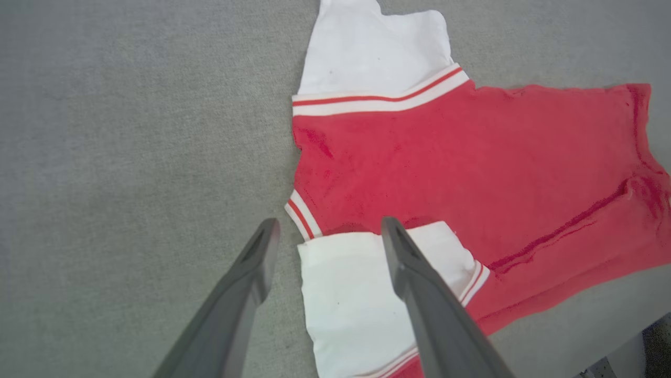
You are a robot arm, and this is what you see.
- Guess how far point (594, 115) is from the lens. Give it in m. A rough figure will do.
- Around 0.31 metres.
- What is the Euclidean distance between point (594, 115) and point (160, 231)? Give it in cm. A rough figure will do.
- Close to 49 centimetres.
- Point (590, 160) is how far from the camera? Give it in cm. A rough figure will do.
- Depth: 29 centimetres.
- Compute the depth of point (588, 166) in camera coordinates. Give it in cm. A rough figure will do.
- Its depth is about 29 centimetres.
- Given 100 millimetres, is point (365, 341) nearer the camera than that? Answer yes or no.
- No.
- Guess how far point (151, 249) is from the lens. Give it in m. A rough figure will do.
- Its depth is about 0.18 metres.
